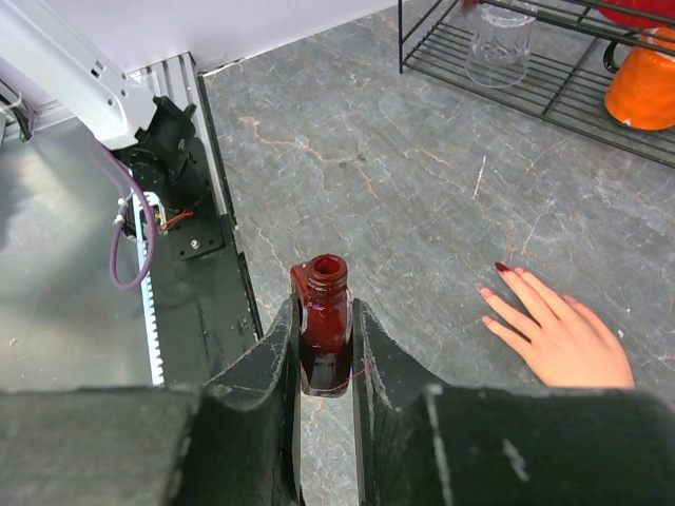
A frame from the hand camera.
Please identify which of the surface at (524, 214) and the uncapped dark red polish bottle near (323, 339) is nearest the camera. Format: JSON
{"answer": "uncapped dark red polish bottle near (323, 339)"}
How much distance separates the camera from the surface at (418, 176), in metres? Format: JSON
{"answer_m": 0.531}
From this vantage point, how far off is the surface at (248, 112), in metres? Format: JSON
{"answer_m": 0.632}
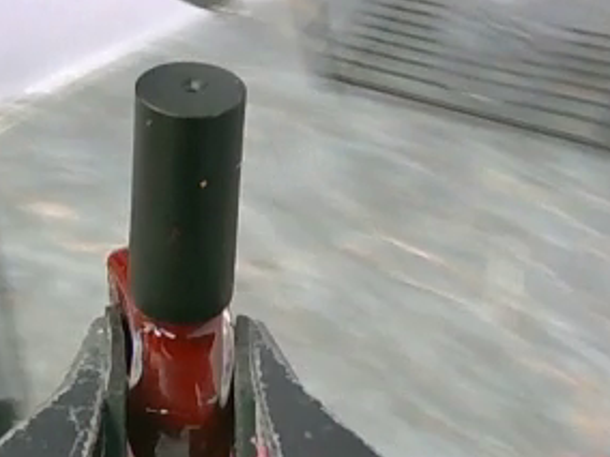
Please identify which of the surface at (80, 131) and the surface at (353, 288) is nearest the camera. Format: JSON
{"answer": "surface at (353, 288)"}
How much distance separates the camera from the surface at (503, 207), in metres? Format: JSON
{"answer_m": 0.574}
From this vantage point, how far off is the surface at (74, 314), in metres? Format: JSON
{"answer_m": 0.582}
